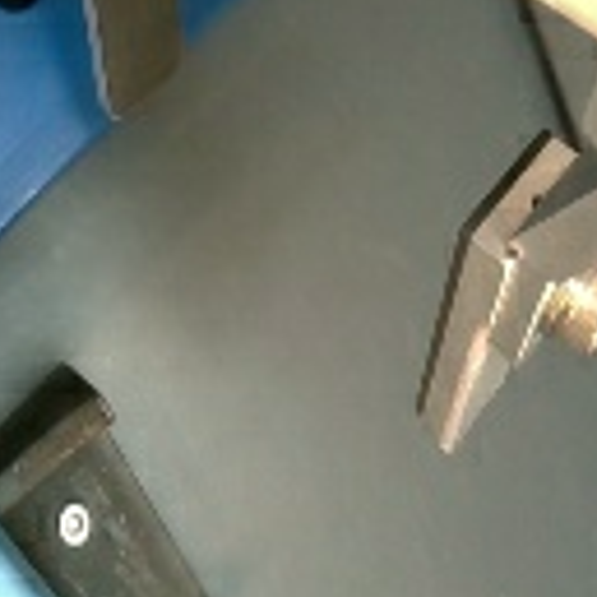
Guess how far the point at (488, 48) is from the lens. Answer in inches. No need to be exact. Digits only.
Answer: 12
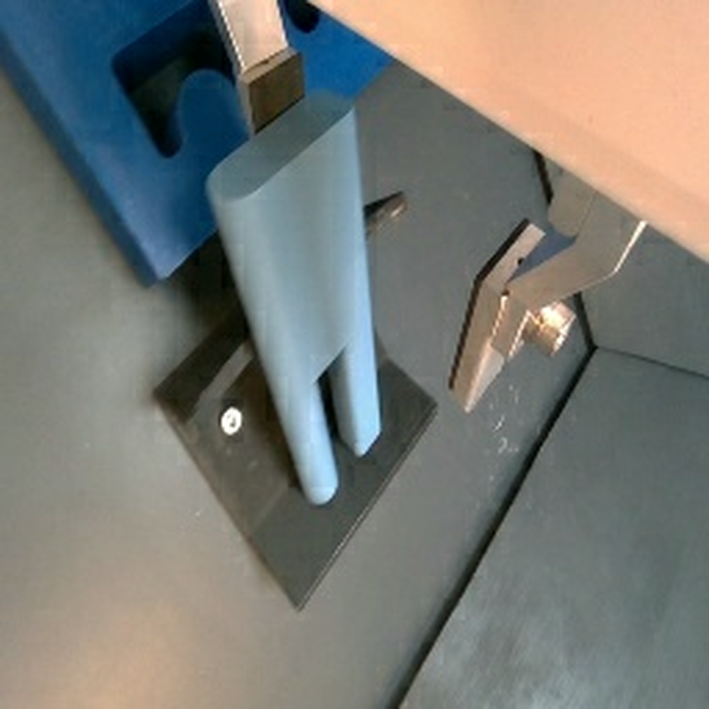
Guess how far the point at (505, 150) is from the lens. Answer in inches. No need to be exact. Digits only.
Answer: 14
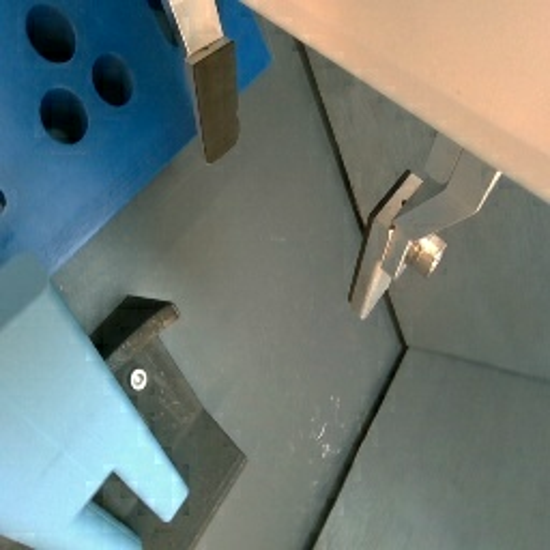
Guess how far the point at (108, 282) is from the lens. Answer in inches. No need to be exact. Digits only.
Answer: 8
